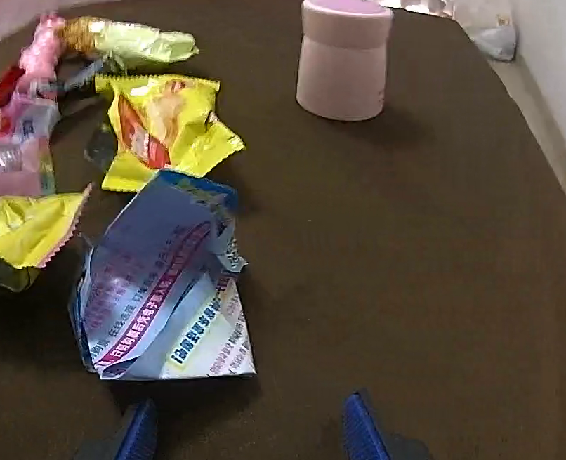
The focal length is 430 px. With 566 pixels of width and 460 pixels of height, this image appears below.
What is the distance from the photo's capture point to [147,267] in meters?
0.124

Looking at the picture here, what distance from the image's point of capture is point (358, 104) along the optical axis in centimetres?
23.8

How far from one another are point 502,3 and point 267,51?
1673 millimetres

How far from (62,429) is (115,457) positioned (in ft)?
0.146

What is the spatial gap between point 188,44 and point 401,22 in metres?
0.245

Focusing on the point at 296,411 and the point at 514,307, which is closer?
the point at 296,411

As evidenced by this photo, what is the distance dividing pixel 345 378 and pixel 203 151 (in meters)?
0.113

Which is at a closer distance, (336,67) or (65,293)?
(65,293)

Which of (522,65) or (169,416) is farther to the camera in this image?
(522,65)

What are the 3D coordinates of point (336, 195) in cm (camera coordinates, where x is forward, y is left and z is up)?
(18.9, -2.3, 1.5)

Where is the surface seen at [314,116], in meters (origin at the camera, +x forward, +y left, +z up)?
(0.243, -0.019, 0.065)

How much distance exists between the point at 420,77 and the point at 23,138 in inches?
10.56

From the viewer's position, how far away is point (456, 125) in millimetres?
246

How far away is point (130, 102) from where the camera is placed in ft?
0.703

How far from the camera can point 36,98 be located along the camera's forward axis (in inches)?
9.31

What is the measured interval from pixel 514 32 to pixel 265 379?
6.262 feet

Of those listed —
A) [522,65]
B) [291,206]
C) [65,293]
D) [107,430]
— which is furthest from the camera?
[522,65]

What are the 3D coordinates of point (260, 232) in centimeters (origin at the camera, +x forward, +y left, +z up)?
(17.1, 0.9, -0.1)

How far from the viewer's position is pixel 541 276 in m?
0.158

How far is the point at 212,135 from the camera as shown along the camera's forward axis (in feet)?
0.633

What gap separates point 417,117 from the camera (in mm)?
249

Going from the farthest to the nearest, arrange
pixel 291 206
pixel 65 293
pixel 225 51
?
pixel 225 51
pixel 291 206
pixel 65 293

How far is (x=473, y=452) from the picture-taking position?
0.106 m
